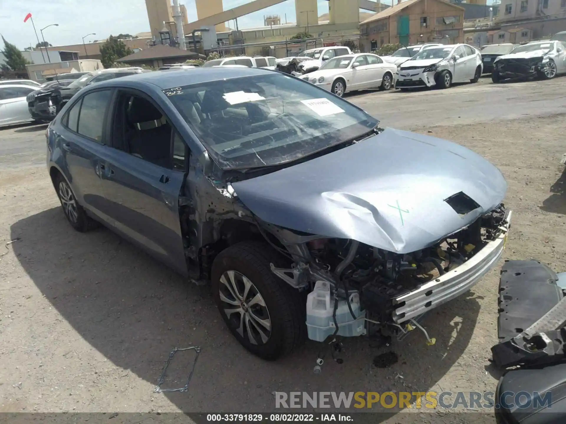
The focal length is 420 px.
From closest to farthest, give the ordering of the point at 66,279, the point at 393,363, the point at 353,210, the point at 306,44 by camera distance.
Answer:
the point at 353,210 < the point at 393,363 < the point at 66,279 < the point at 306,44

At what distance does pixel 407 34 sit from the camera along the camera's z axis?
175 feet

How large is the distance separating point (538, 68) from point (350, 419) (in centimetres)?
1734

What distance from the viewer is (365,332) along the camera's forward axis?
2.44 metres

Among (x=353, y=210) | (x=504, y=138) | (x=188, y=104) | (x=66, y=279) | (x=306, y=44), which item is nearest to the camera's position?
(x=353, y=210)

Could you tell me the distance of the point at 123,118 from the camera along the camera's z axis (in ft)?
12.5

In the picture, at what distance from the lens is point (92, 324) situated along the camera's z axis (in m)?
3.47

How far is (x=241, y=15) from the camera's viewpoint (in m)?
74.9

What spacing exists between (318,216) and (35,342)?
257cm

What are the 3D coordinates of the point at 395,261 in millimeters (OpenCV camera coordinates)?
(653, 285, 2451)

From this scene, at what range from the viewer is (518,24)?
56500 millimetres

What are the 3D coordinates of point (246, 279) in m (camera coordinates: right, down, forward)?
(-0.24, 0.44, 2.73)

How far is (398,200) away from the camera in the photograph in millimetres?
2449

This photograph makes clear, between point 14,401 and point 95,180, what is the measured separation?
6.68 ft

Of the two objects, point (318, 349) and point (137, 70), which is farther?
point (137, 70)

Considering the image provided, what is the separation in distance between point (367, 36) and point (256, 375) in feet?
212

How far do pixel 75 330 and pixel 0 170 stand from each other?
716 centimetres

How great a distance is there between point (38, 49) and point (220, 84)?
8762 centimetres

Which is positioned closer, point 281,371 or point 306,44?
point 281,371

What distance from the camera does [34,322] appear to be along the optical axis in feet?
11.7

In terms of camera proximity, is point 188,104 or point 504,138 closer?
point 188,104

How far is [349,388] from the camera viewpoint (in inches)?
103

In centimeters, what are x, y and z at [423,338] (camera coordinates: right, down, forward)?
(99, 89, 298)
